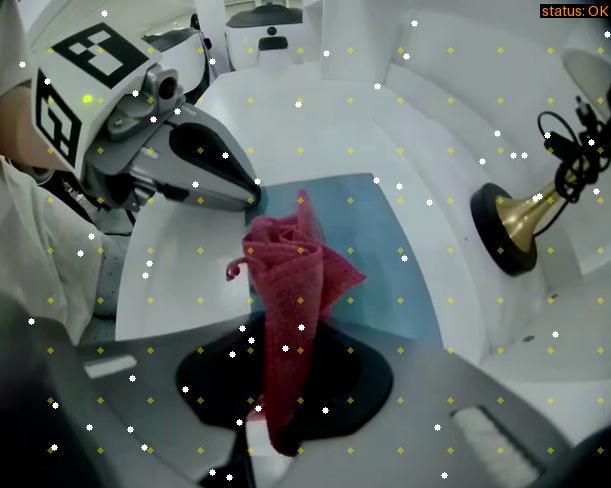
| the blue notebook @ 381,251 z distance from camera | 0.145 m. |
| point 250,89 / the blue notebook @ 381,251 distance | 0.509 m. |
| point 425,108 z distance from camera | 0.285 m. |
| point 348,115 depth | 0.254 m. |
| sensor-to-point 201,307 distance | 0.119 m. |
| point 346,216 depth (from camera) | 0.157 m. |
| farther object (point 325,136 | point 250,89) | Point 250,89. |
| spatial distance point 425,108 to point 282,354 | 0.530 m. |
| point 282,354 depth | 0.077 m. |
